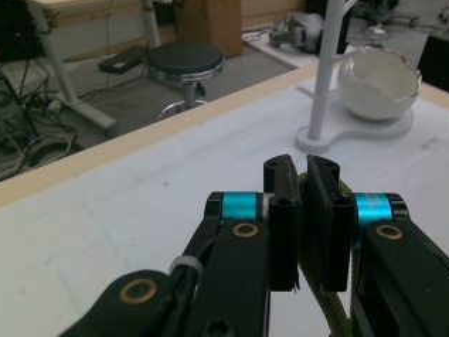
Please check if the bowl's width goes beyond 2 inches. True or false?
true
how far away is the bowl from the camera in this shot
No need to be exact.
19 inches
